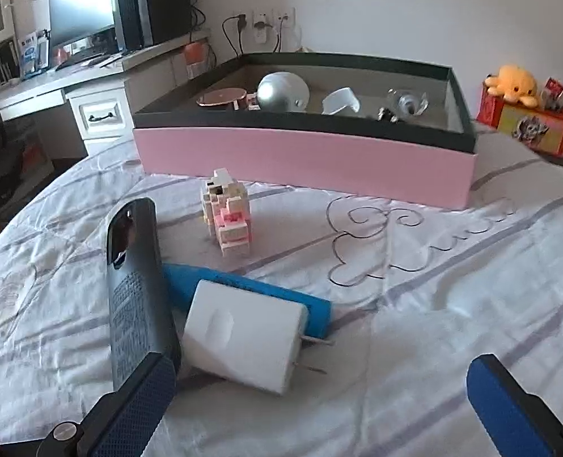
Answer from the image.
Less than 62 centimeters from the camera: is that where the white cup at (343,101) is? yes
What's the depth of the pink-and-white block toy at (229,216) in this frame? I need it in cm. I'd estimate 19 centimeters.
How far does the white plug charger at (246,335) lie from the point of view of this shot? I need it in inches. The white plug charger at (246,335) sits about 5 inches away.
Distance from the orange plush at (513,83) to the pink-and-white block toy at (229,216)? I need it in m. Roughly 1.13 meters.
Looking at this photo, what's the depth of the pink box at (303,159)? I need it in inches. 10 inches or so.
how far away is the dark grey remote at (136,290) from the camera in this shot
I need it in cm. Roughly 16 centimeters from the viewpoint.
